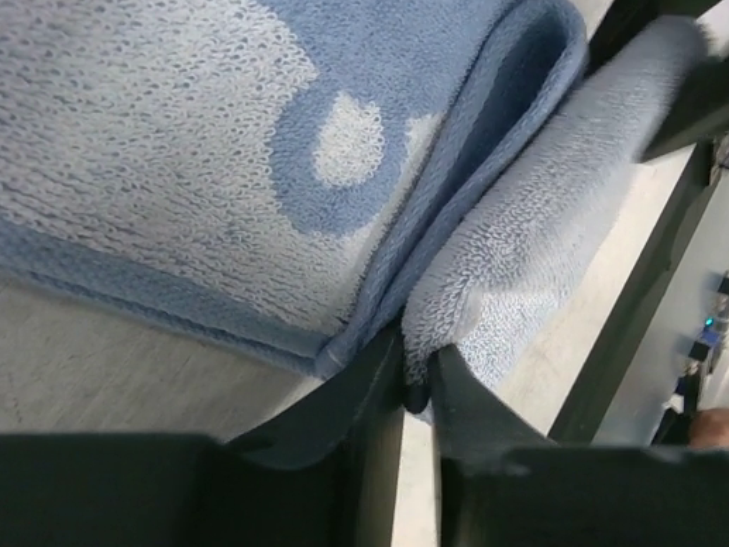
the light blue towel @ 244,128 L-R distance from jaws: left: 31 mm
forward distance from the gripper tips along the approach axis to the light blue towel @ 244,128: 6 mm
